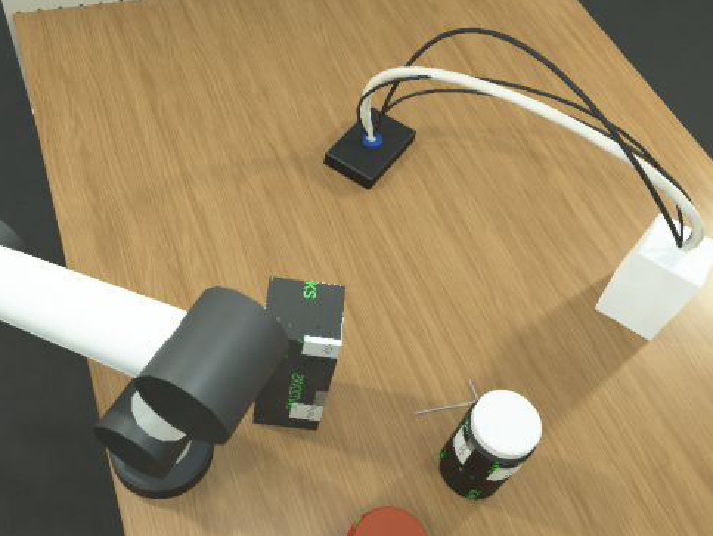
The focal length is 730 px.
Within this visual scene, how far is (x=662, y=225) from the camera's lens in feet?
3.04

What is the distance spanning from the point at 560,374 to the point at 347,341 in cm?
27.0

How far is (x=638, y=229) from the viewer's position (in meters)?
1.09

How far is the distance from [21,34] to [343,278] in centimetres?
65.5

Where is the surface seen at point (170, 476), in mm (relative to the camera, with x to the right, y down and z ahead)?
(-191, 214, 742)

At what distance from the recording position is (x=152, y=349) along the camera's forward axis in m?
0.55

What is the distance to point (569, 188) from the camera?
112.1cm

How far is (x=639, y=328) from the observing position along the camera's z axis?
97.4 cm

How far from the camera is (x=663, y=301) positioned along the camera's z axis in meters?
0.92

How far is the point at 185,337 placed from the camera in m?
0.54

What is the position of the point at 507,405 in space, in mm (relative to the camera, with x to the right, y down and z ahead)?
(150, 137, 738)

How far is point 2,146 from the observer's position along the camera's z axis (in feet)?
5.99

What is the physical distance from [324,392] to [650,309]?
0.45 metres

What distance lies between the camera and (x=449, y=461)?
0.79 m

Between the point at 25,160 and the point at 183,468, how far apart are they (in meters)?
1.33

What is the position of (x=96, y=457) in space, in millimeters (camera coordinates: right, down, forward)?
(-511, 372, 1416)
